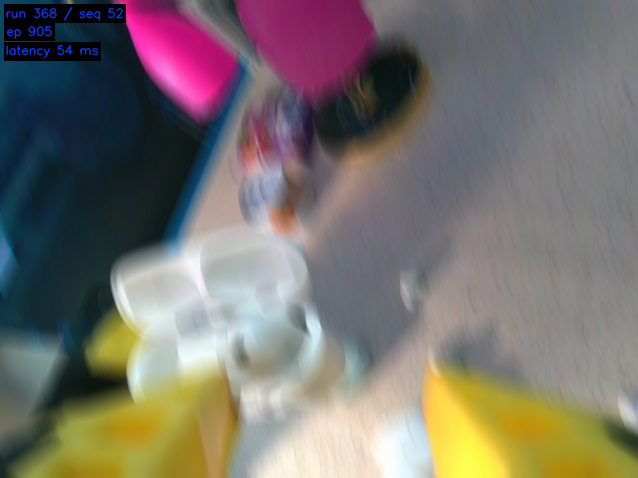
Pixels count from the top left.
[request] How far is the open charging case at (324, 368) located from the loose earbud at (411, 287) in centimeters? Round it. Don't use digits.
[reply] Twenty-seven centimetres
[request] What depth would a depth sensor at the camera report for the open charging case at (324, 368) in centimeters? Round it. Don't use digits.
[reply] Nine centimetres
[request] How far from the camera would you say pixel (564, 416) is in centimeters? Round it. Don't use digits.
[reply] Seven centimetres
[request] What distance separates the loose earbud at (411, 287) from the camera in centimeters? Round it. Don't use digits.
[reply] Thirty-five centimetres
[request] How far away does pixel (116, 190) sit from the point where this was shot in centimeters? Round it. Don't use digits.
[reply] Sixty-eight centimetres
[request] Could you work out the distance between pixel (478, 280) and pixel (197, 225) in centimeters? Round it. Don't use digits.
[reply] Forty-nine centimetres
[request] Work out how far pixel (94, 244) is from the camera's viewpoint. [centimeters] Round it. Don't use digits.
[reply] Sixty-six centimetres
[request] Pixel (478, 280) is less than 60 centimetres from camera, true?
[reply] Yes
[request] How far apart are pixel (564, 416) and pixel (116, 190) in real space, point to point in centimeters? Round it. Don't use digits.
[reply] Seventy-four centimetres
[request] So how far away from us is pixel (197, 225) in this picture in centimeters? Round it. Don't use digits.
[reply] Sixty-seven centimetres
